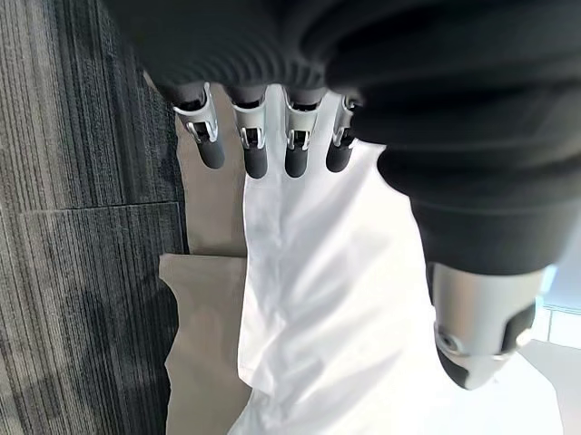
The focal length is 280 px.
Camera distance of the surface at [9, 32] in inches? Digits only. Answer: 18.0
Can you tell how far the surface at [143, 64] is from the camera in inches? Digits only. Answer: 2.7
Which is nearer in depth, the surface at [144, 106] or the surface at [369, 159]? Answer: surface at [369, 159]
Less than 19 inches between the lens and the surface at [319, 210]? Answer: yes
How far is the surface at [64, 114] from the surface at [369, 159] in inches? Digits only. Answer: 22.6
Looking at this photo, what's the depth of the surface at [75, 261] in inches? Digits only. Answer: 21.0
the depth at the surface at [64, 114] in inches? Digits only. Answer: 20.0
